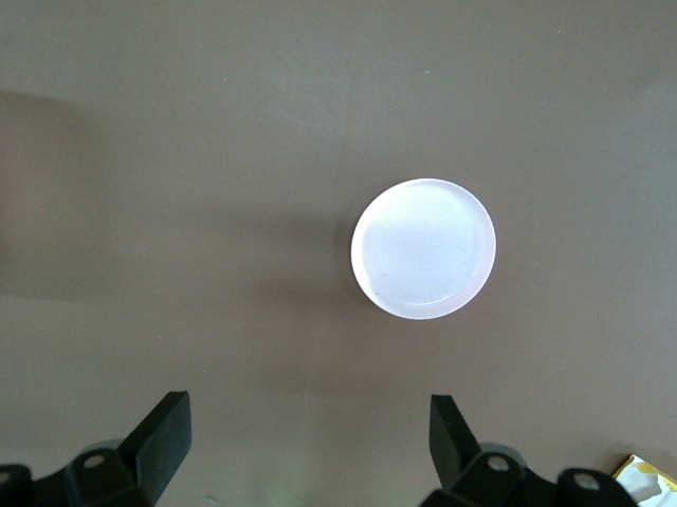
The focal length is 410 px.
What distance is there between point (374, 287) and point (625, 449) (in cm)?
47.8

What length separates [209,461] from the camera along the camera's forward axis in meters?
0.617

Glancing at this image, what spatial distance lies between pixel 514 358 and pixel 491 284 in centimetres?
12.1

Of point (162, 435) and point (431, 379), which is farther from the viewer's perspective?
point (431, 379)

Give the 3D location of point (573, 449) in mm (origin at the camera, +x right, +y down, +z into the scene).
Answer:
(359, 300, 626)

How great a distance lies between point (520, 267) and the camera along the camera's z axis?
549 mm

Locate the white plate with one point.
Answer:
(423, 247)

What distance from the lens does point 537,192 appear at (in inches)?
20.64

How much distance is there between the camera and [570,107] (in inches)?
19.64

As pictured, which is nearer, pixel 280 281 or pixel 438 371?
pixel 280 281

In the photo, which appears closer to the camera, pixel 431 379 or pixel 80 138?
pixel 80 138

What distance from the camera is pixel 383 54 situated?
0.480 metres

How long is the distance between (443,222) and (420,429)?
1.033 feet

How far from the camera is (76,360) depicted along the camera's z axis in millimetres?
570

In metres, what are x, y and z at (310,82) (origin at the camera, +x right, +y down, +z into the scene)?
(-0.037, -0.206, 0.486)

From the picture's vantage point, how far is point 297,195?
52.0cm

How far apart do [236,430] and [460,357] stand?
1.134ft

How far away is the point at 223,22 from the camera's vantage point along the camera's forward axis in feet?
1.536
